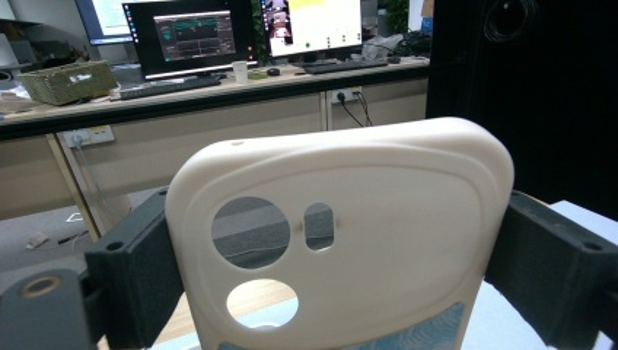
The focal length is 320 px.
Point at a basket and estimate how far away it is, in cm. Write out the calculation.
Location: (59, 85)
Edge pixels: (28, 91), (111, 75)
Size in the image = sqrt((111 - 28)^2 + (91 - 75)^2) = 85 px
Physical size: about 37.6 cm
Depth = focal length * physical size / size in the image = 320 * 37.6 / 85 = 141.6 cm
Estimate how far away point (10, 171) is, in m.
1.36
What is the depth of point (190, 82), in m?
1.61
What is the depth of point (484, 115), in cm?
133.0
